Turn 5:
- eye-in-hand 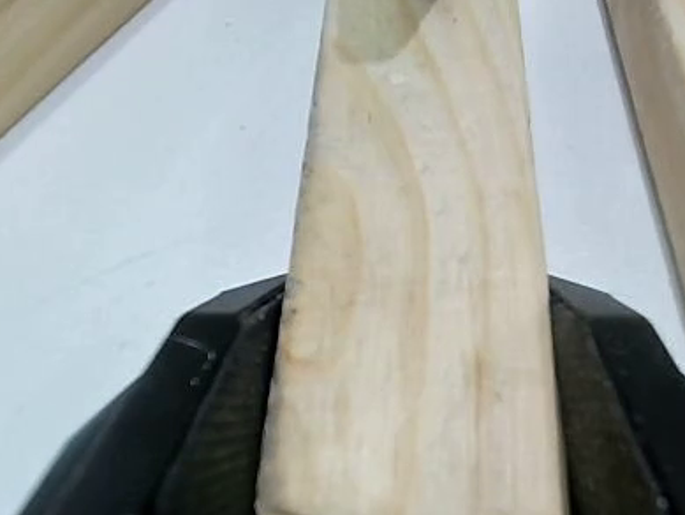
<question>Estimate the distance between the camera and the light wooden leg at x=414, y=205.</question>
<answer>3.3in</answer>
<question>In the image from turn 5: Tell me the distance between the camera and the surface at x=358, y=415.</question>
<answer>2.7in</answer>
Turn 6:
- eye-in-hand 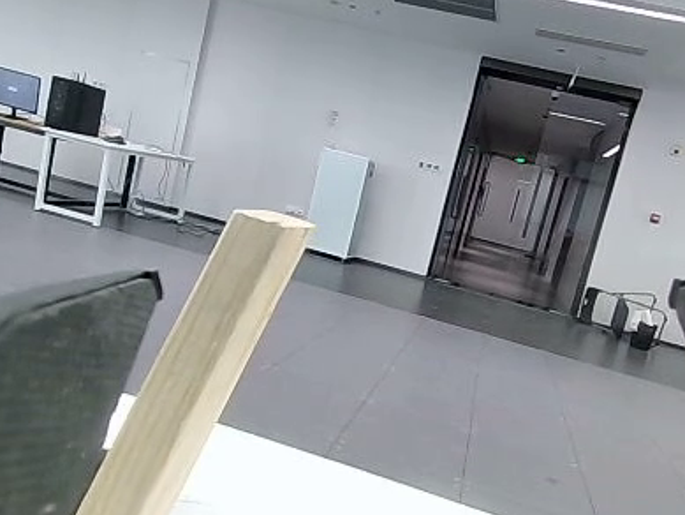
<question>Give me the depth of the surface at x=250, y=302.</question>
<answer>7.7in</answer>
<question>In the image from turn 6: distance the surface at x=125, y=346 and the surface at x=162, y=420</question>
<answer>4.2in</answer>
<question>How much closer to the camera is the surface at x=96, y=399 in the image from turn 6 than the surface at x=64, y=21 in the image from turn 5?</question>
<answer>0.9in</answer>
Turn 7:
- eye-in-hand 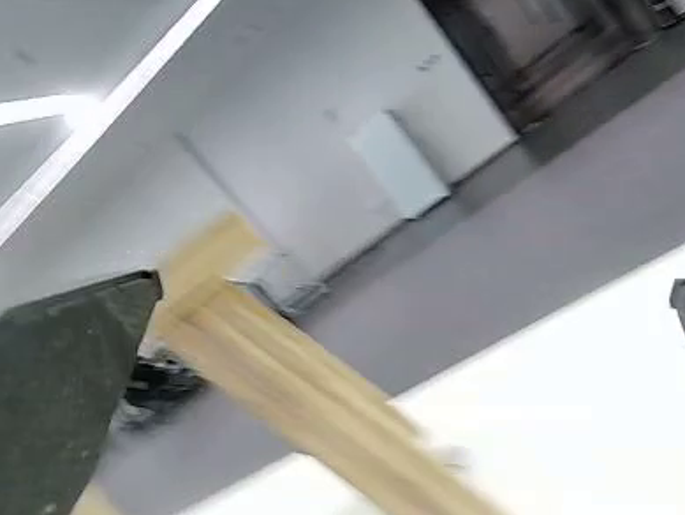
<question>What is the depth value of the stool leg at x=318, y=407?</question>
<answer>11.8in</answer>
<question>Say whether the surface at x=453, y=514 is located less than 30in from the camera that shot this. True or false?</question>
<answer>True</answer>
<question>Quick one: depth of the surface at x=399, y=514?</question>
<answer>11.3in</answer>
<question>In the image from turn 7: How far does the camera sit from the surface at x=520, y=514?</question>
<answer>12.1in</answer>
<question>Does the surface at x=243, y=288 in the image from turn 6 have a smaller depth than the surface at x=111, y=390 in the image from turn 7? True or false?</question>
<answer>False</answer>
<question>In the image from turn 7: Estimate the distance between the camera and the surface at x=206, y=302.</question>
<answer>12.1in</answer>
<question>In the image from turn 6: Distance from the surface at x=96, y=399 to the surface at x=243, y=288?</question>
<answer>3.8in</answer>
